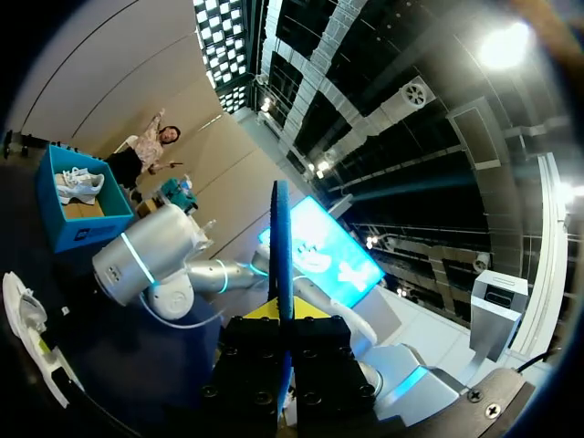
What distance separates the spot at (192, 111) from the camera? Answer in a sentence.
It's 6.7 feet away.
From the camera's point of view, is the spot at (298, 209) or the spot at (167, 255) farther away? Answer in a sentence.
I think the spot at (298, 209).
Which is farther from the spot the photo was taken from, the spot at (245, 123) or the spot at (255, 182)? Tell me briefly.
Looks like the spot at (245, 123).
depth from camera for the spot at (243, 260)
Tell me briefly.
About 7.0 feet.
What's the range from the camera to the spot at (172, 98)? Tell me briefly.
Roughly 5.5 feet from the viewpoint.
